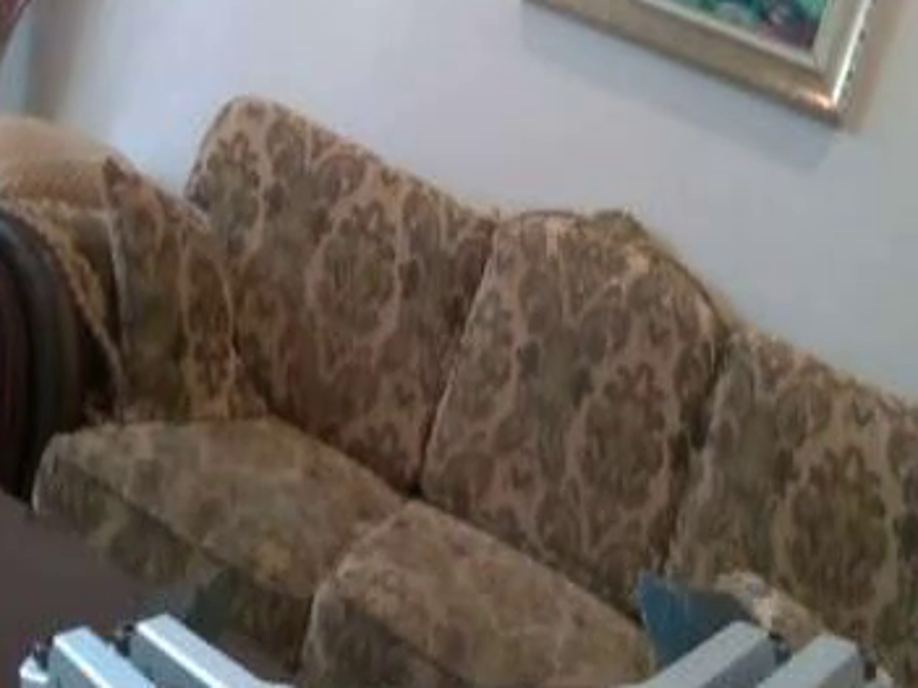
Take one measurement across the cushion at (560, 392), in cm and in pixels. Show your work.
Actual span ≈ 53.4 cm
Opposite edges: (455, 359), (694, 435)
Span in pixels = √((694 − 455)² + (435 − 359)²) = 251 px
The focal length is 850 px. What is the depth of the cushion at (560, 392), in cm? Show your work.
Distance = focal length × actual span ÷ span in pixels = 850 × 53.4 ÷ 251 = 180.8 cm
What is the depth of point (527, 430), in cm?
188.1
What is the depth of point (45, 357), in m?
1.55
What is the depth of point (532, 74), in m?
2.22
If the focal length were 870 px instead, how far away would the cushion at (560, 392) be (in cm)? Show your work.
Distance = focal length × actual span ÷ span in pixels = 870 × 53.4 ÷ 251 = 185.1 cm
